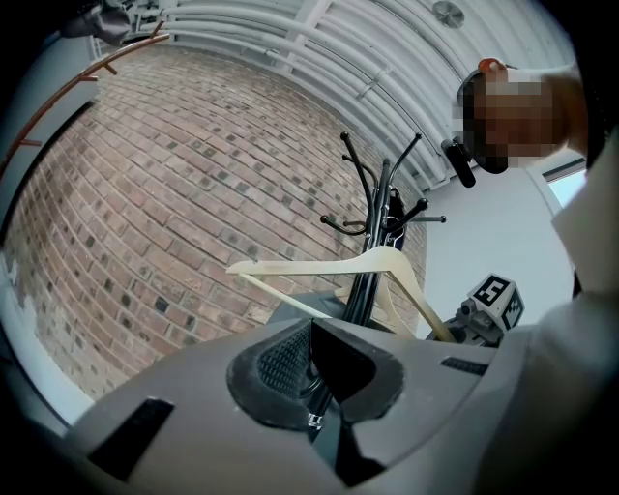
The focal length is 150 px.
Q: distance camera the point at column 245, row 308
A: I'd estimate 418 millimetres.
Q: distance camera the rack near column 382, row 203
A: I'd estimate 363 millimetres.
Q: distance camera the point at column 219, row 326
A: I'd estimate 370 millimetres.
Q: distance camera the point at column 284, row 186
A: I'd estimate 568 millimetres.
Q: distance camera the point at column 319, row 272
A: I'd estimate 201 millimetres.
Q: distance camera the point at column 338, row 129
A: I'd estimate 856 millimetres.
